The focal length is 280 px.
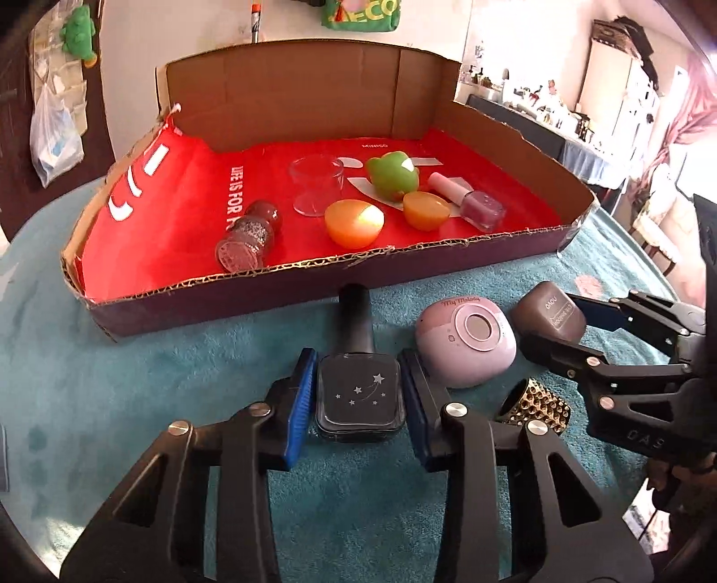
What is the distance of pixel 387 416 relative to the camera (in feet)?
0.311

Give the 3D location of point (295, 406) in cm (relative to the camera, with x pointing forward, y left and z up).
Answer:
(8.1, 1.9, -3.9)

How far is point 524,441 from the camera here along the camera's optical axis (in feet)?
0.200

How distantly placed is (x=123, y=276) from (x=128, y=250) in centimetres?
2.3

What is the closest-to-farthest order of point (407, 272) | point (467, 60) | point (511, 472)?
point (511, 472) → point (407, 272) → point (467, 60)

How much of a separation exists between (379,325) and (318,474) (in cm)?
8.0

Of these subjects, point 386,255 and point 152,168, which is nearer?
point 386,255

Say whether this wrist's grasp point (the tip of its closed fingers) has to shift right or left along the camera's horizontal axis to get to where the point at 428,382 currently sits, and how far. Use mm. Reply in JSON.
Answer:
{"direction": "right", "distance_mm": 26}

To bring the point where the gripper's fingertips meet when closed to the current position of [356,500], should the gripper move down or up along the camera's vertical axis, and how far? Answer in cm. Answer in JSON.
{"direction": "down", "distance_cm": 4.8}

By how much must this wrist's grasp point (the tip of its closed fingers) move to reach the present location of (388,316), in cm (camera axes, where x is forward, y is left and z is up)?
(1.6, -1.8, 1.8)

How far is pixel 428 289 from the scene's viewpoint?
6.41 inches

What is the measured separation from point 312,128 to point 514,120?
1199 millimetres

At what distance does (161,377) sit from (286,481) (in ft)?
0.258

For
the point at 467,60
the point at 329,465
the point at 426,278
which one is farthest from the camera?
the point at 467,60

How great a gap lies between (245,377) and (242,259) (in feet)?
0.205

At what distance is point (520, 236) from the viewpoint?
146mm

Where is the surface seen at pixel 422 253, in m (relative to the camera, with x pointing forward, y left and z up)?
(0.128, -0.032, 0.016)

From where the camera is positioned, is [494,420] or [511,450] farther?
[494,420]

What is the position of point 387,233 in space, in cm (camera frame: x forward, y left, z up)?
(19.2, -2.2, 3.7)

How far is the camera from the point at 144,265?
0.131 metres

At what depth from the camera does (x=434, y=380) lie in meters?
0.095

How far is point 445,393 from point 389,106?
1.155 ft

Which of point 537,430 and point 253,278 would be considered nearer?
point 537,430

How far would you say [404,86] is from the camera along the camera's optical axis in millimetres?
288

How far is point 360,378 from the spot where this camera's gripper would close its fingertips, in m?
0.026

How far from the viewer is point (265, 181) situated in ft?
0.769

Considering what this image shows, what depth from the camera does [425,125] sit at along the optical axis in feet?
1.116
